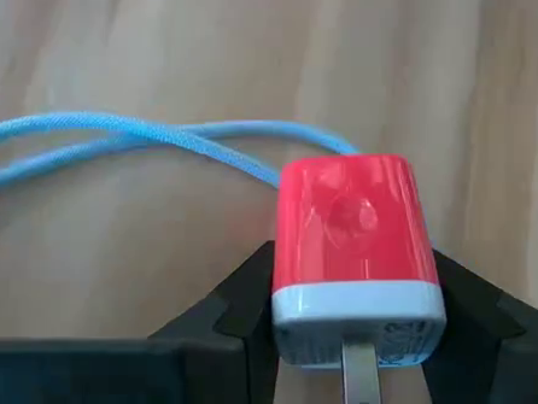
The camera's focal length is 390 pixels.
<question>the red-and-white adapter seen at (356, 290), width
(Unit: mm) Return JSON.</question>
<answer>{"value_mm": 30}</answer>
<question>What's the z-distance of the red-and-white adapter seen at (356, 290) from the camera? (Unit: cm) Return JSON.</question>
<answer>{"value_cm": 7.0}</answer>
